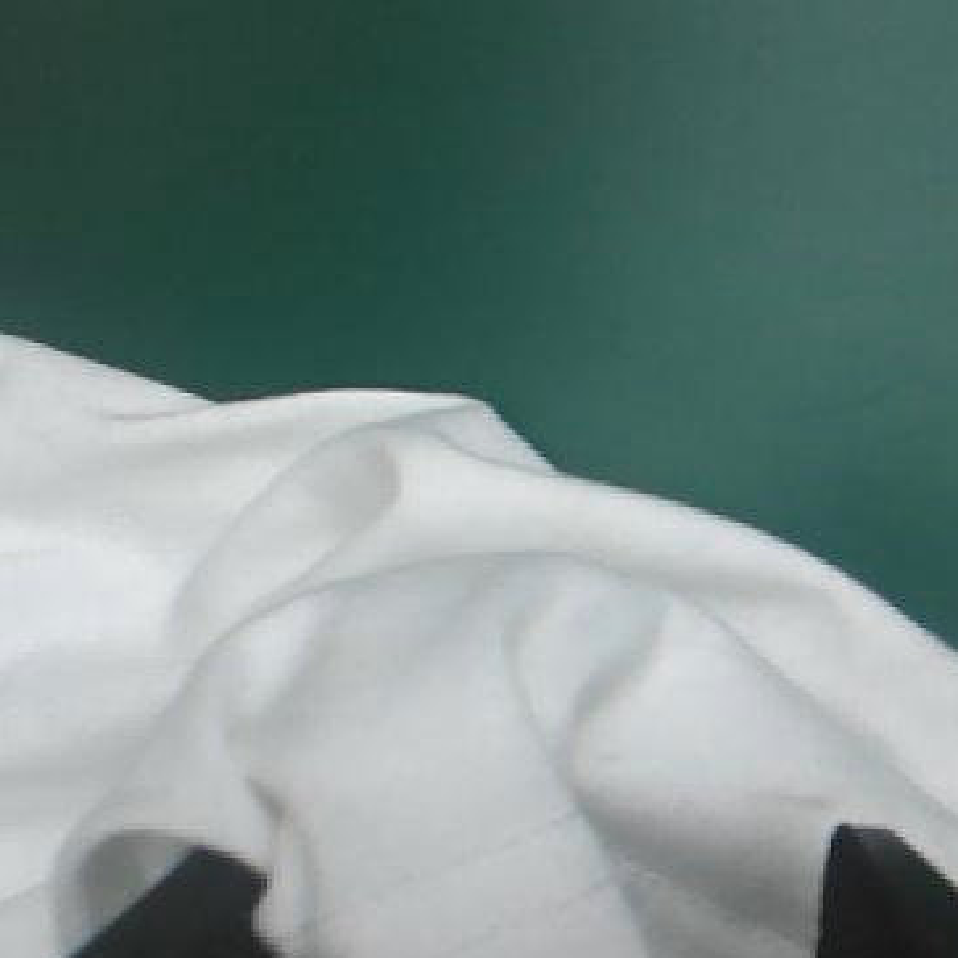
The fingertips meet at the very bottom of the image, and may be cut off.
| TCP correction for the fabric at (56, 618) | 67 mm left, 5 mm up. |
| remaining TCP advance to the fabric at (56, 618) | 60 mm. |
